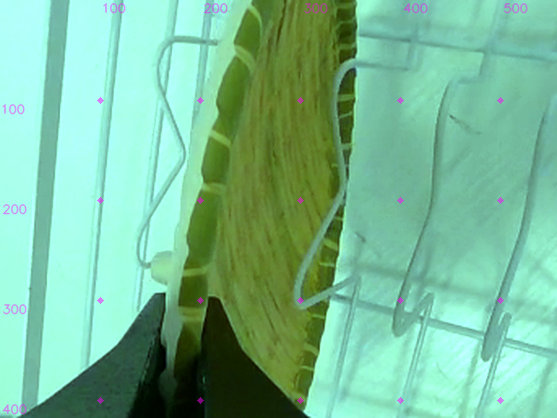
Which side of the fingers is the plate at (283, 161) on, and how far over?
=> right by 2.6cm
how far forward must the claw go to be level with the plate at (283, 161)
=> 5.9cm
